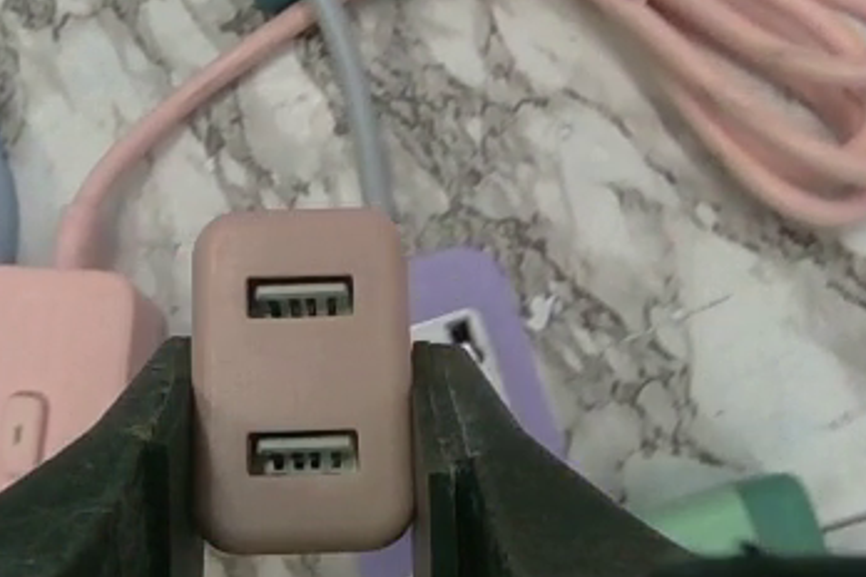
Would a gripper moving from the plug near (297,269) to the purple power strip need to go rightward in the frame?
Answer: yes
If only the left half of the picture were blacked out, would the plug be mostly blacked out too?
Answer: yes
